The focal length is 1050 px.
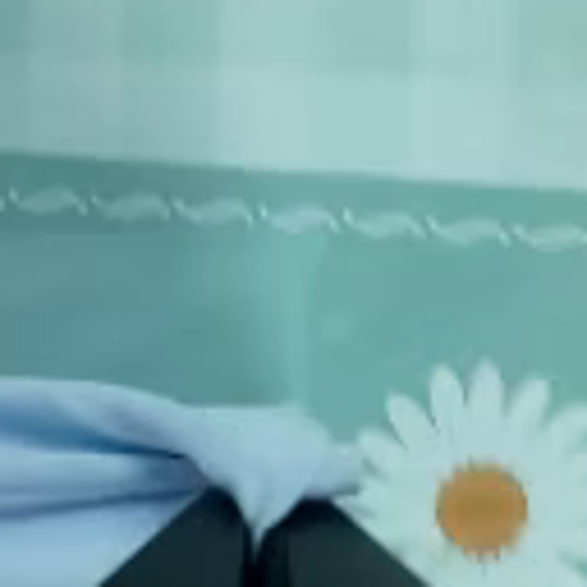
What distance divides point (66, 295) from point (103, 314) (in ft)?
0.058

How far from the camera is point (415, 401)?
452 millimetres

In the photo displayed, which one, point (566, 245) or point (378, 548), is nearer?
point (378, 548)

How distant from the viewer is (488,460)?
1.489 ft

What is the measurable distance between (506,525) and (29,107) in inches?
10.65

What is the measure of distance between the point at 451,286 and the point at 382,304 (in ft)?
0.098

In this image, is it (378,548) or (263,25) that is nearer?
(378,548)

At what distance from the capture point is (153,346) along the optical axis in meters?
0.450

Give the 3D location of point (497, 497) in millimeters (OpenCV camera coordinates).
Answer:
(87, 88, 455)

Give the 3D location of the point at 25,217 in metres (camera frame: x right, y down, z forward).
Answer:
(-0.115, -0.032, 0.445)

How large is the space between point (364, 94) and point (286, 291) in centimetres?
8.9

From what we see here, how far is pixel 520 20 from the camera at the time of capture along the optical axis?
1.442ft

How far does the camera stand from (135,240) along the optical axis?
446 millimetres

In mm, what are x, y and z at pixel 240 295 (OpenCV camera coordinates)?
(-23, 1, 448)

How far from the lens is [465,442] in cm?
45.3

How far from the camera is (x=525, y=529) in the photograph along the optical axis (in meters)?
0.456

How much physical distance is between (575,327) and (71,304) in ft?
0.705

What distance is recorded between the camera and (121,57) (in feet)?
1.439

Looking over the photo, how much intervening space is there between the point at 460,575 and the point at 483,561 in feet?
0.038

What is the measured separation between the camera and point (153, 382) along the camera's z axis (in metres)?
0.452

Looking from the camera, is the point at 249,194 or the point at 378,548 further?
the point at 249,194
